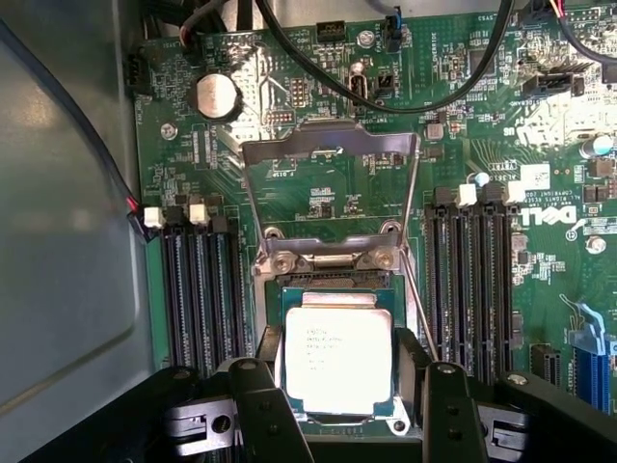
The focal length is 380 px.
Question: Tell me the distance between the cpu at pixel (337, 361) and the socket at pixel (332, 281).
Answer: Looks like 0.042 m.

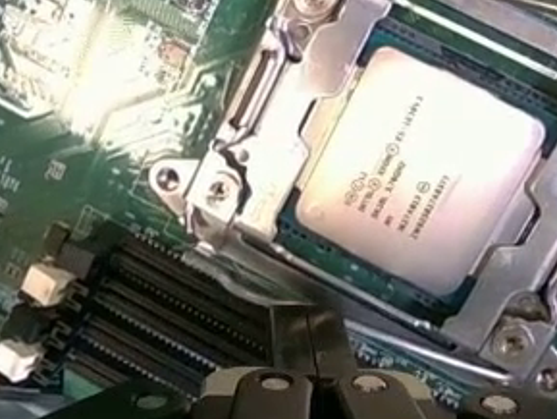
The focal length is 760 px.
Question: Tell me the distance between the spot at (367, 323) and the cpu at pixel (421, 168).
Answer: Looks like 0.039 m.

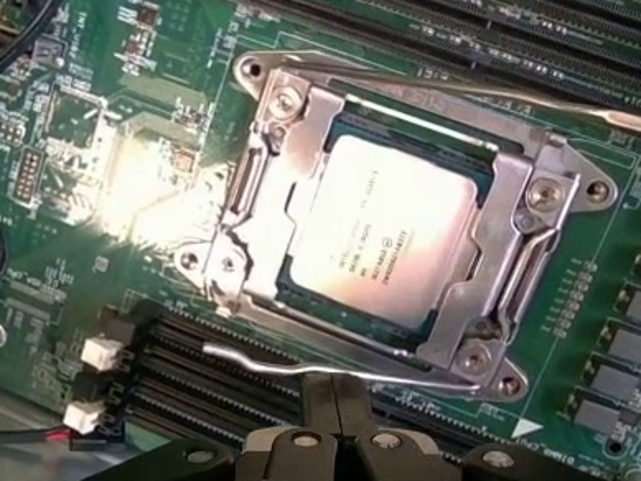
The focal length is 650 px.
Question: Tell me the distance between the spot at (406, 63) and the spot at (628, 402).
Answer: Looks like 0.106 m.

